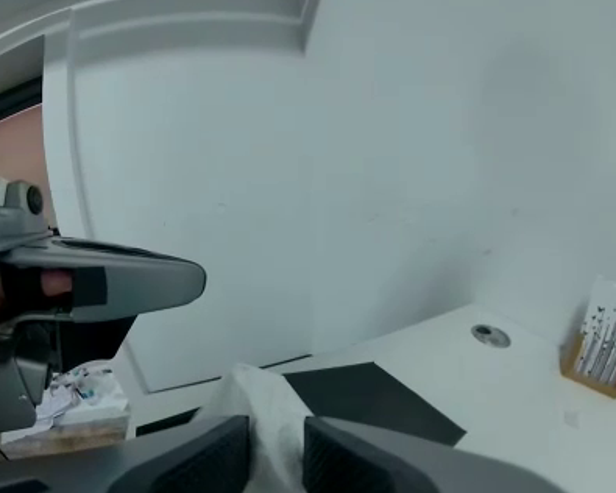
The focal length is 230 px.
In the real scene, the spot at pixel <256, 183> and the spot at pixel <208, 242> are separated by 0.287 m, point to point.
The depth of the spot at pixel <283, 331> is 1.043 m.
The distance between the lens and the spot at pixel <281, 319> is 1.024 m.
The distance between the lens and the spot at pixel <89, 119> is 0.603 m.
